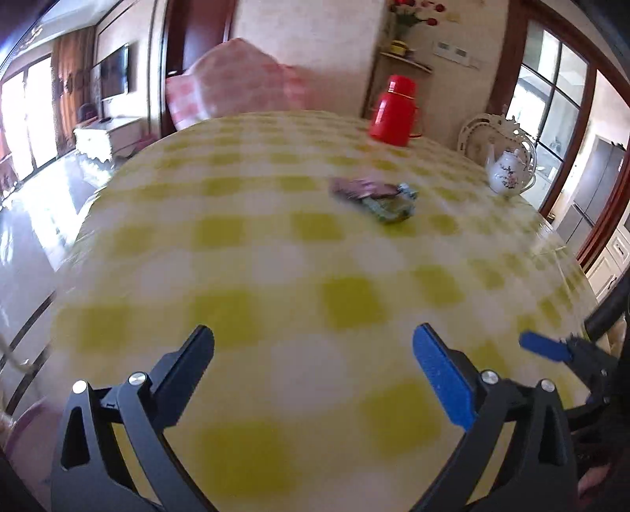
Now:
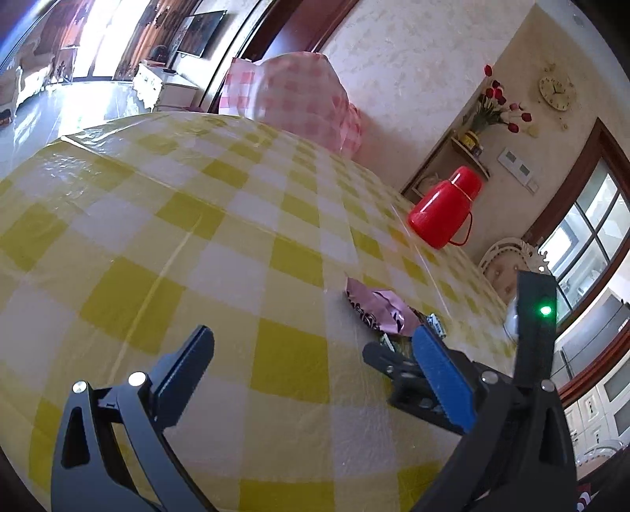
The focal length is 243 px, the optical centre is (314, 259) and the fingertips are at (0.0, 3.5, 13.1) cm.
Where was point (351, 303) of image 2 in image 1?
[338, 190]
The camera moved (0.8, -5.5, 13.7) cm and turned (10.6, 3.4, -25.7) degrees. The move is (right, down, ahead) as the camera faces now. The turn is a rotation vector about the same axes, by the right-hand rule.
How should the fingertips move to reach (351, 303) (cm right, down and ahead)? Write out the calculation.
Match in image 1: (338, 190)
Lens distortion: small
Without the rotation = (338, 190) rotated by (-10.6, -3.4, 25.7) degrees = (340, 249)
Parallax in y = 249 - 303 = -54 px
Pixels from centre = 249 - 259 = -10 px
Depth = (focal length · move down - pixels from centre · move ahead) / parallax = (243 · (-5.5) - (-10) · 13.7) / (-54) = (-1336.5 - (-137)) / (-54) = -1199.5 / (-54) = 22.2 cm
Right of the camera = (x - centre x) · depth / focal length = (351 - 314) · 22.2 / 243 = 3.4 cm
Down from the camera = (y - centre y) · depth / focal length = (303 - 259) · 22.2 / 243 = 4.0 cm
Offset = (right, down, depth) - fingertips = (3.4, 4.0, 22.2) - (0.0, 3.5, 13.1) = (3.4, 0.5, 9.1) cm
Between the fingers? no
